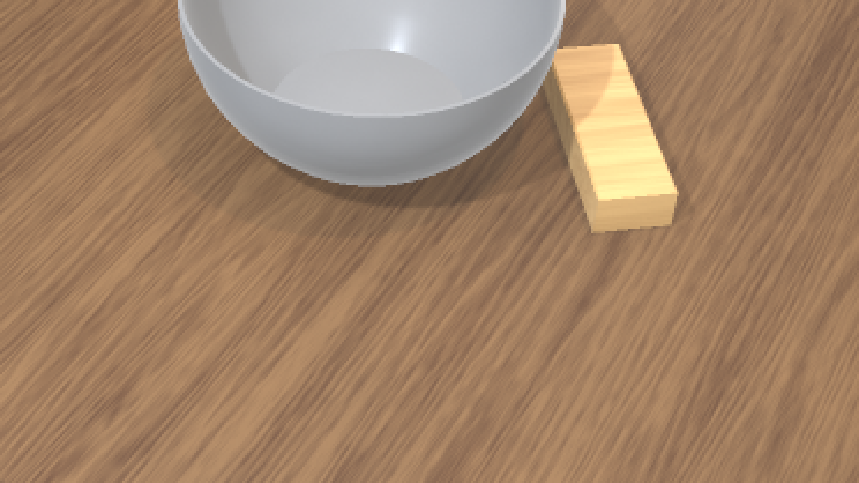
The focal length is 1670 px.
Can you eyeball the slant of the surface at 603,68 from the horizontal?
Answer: 0°
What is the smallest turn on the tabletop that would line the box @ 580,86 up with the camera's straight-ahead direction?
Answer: 13°
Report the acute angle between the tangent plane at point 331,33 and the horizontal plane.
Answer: 45°
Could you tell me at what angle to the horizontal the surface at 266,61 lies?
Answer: 46°
